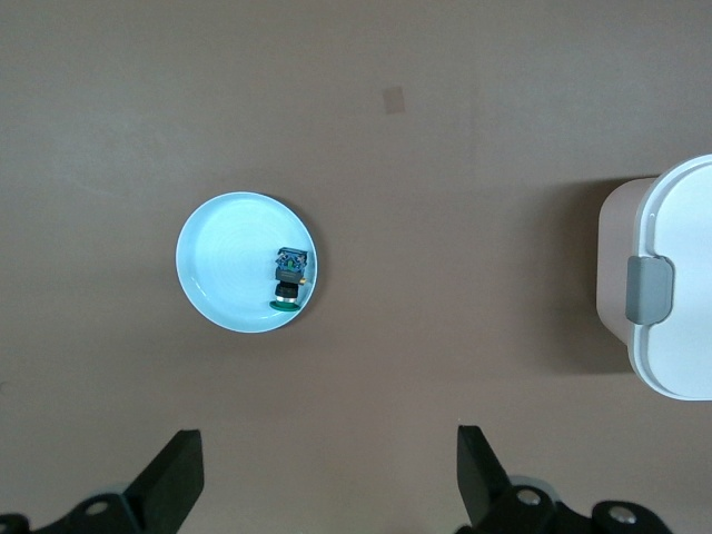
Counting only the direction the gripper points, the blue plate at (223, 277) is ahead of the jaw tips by 41.1 cm.
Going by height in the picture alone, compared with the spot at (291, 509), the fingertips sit higher.
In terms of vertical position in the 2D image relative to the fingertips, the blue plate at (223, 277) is further up.
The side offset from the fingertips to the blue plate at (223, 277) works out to 17.2 cm to the left.
